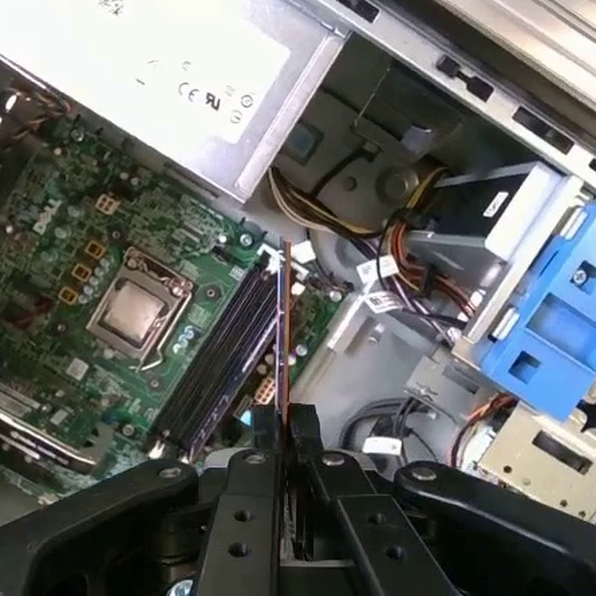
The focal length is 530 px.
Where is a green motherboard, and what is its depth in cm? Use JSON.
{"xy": [105, 271], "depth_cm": 35.9}
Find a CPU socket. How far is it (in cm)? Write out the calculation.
Pixel: (141, 307)
Edges: (119, 351), (164, 266)
Apparent size = √((164 − 119)² + (351 − 266)²) = 96 px
Physical size ≈ 6.6 cm
Distance = focal length × physical size / apparent size = 530 × 6.6 / 96 = 36.4 cm
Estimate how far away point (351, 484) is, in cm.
10.8
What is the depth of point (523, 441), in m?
0.23
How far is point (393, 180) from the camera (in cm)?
36.7
